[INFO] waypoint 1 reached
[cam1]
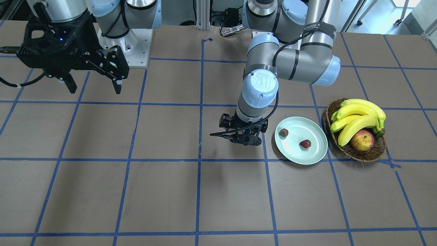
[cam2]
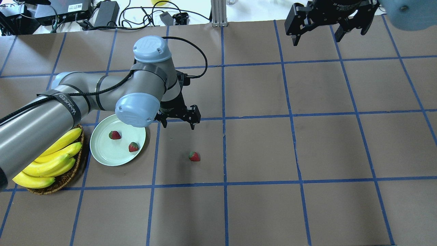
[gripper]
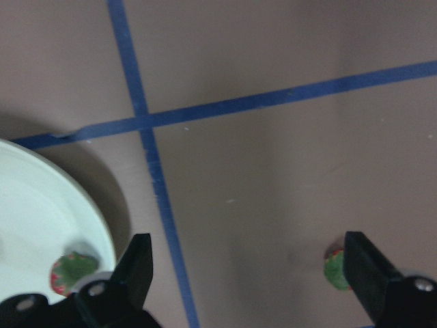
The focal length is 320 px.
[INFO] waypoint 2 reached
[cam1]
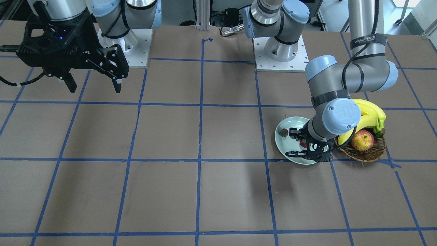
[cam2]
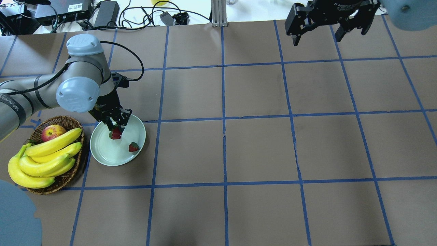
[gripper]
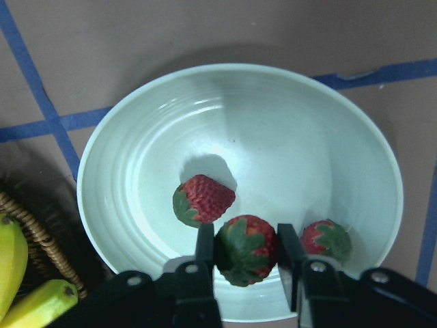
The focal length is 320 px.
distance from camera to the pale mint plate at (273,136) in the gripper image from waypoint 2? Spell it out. nineteen centimetres
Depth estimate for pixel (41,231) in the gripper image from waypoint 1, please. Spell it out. twenty-four centimetres
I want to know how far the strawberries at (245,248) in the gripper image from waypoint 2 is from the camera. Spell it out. fourteen centimetres
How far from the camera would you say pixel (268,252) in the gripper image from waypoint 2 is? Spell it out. fourteen centimetres
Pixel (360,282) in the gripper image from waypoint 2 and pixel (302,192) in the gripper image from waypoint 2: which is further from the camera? pixel (302,192) in the gripper image from waypoint 2
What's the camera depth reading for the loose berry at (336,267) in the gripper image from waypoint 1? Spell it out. twenty-five centimetres
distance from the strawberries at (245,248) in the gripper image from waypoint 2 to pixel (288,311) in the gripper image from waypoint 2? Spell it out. fourteen centimetres
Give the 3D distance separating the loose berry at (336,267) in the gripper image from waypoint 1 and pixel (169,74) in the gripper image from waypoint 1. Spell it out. nineteen centimetres
